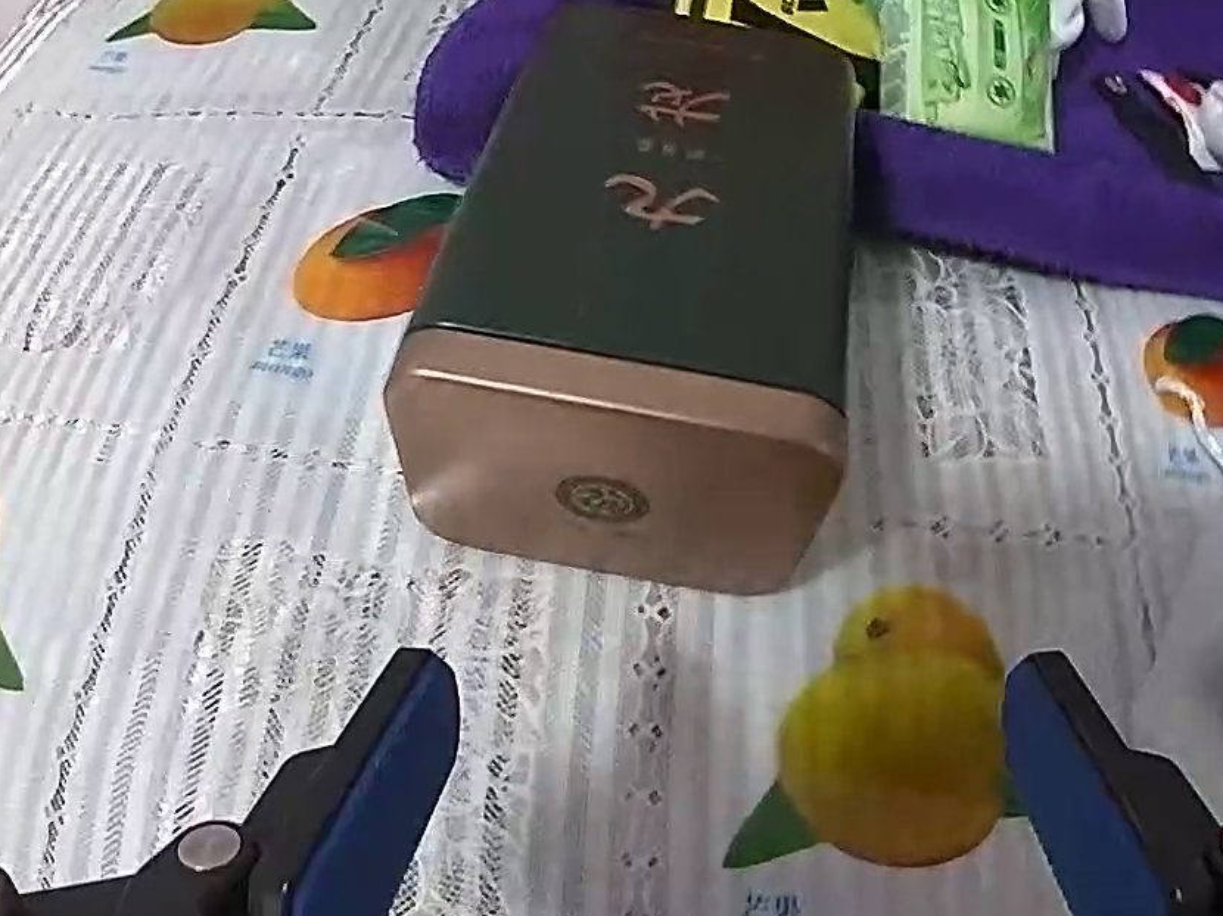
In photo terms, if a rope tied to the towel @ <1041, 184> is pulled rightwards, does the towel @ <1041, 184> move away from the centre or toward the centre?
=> Away from the centre.
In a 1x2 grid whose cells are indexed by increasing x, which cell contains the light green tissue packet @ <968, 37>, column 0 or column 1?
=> Column 1.
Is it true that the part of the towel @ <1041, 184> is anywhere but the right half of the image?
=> No.
